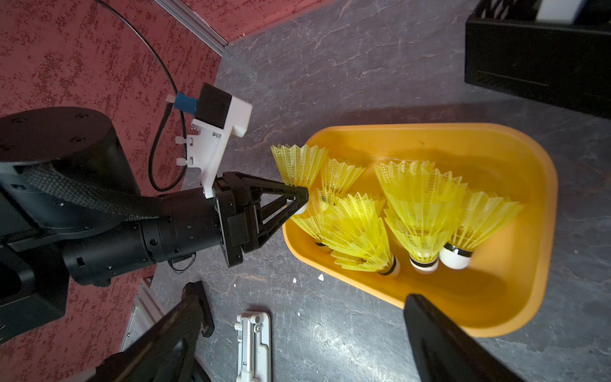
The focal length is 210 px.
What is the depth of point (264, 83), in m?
0.506
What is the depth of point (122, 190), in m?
0.147
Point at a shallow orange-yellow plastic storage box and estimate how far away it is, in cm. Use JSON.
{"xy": [488, 296], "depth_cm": 20.1}
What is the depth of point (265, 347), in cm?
32.9
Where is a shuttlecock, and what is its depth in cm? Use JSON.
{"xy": [487, 210], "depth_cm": 18.2}
